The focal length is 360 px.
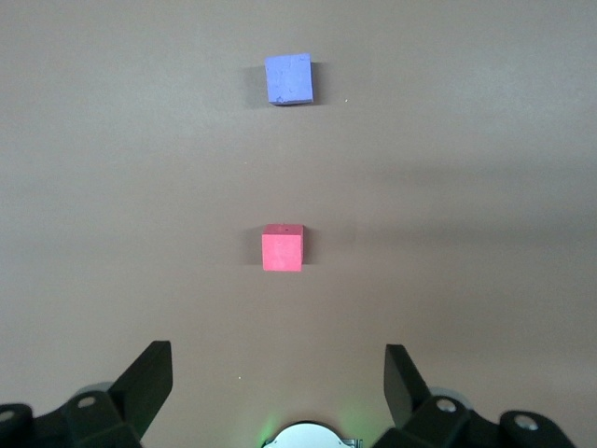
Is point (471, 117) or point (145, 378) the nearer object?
point (145, 378)

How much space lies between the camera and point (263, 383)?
687 millimetres

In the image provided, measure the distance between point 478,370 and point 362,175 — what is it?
0.423 metres

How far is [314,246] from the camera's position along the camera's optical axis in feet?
2.005

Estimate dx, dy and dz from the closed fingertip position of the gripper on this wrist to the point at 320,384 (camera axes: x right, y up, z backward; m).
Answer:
(0.046, -0.233, -0.518)

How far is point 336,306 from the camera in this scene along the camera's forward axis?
0.638 meters

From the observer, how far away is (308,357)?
26.29 inches

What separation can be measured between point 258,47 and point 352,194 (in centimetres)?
26.4

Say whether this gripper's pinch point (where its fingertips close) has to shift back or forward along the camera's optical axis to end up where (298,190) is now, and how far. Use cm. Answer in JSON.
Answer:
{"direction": "forward", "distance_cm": 42.3}

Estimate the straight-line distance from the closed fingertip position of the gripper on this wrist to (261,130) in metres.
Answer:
0.457

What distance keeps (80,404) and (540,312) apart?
0.716 metres

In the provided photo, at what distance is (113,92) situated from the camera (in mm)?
559

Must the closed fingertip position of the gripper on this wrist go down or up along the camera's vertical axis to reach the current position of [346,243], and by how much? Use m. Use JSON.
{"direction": "up", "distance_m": 0.037}

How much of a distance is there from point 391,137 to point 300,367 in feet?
1.440

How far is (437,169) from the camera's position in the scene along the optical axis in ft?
1.866

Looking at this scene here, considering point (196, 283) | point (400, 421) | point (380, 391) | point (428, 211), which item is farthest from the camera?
point (380, 391)

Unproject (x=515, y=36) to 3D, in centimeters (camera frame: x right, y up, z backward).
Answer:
(30.8, 27.5, -51.6)

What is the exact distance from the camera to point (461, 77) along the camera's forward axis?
1.748 feet

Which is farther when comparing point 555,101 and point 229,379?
point 229,379

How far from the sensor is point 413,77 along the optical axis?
0.535 m

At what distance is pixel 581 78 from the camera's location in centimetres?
52.6

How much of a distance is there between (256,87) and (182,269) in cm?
32.9

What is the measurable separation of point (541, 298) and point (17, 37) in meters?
0.940

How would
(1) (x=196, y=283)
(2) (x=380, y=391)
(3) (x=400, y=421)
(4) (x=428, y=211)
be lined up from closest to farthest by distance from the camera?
(3) (x=400, y=421)
(4) (x=428, y=211)
(1) (x=196, y=283)
(2) (x=380, y=391)

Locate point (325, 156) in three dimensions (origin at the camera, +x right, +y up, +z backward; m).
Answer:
(0.037, 0.113, -0.571)

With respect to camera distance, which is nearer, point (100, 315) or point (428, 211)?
point (428, 211)

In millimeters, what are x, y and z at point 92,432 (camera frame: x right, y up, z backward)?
(-52, -51, -89)
